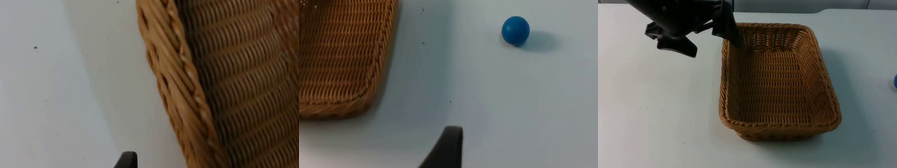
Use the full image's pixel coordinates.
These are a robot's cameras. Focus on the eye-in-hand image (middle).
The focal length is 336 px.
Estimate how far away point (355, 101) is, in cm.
40.0
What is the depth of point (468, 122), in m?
0.424
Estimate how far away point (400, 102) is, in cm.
44.8
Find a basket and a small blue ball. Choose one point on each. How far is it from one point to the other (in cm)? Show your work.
Basket: at (382, 45), depth ≈ 44.3 cm
Small blue ball: at (515, 31), depth ≈ 48.5 cm
Gap in the image plane ≈ 18.0 cm
Depth gap = 48.5 - 44.3 = 4.2 cm
Distance = √(gap in the image plane² + depth gap²) = √(18.0² + 4.2²) = 18.5 cm
